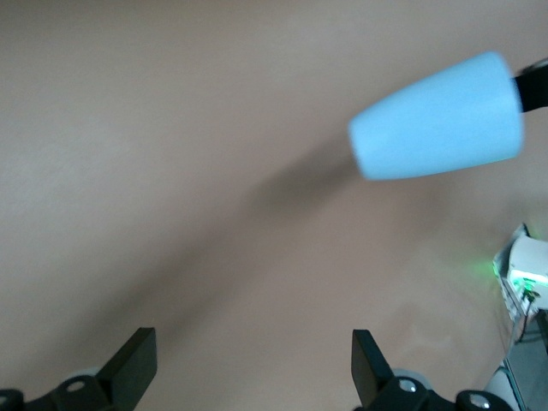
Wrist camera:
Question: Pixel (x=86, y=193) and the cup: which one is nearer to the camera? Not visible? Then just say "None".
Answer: the cup

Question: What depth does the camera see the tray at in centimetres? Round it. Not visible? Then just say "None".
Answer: None

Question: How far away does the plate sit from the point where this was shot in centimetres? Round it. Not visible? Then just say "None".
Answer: None

